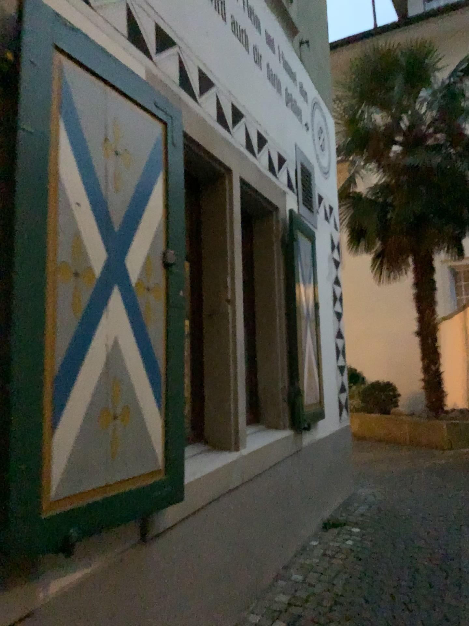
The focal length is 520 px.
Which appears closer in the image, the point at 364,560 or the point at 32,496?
the point at 32,496

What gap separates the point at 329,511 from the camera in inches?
160

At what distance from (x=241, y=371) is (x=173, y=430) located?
97 centimetres

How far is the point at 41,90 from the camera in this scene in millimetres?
1456

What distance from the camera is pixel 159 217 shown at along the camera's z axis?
75.7 inches

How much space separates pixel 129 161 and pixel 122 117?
0.15 meters

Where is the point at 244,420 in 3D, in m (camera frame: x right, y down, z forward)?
(0.07, 0.70, 3.18)

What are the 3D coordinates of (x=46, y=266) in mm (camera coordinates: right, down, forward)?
(-512, -108, 1427)

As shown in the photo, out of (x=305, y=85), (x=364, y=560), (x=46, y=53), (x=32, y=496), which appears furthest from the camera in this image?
(x=305, y=85)

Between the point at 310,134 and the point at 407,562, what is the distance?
3.46m

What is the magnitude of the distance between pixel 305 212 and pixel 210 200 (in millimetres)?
1583

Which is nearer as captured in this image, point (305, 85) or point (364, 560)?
point (364, 560)

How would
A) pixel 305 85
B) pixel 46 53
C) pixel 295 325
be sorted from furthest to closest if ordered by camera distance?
pixel 305 85 > pixel 295 325 > pixel 46 53

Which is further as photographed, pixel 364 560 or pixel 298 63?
pixel 298 63

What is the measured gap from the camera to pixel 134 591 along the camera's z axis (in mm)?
1812

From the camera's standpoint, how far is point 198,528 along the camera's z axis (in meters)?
2.27

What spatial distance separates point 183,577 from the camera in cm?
212

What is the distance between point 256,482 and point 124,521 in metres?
1.35

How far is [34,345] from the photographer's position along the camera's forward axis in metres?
1.36

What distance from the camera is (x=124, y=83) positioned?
1.81 metres

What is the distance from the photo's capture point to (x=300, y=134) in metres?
4.35

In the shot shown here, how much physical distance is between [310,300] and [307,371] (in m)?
0.56

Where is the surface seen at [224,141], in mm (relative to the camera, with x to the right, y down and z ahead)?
(-48, -897, 2850)
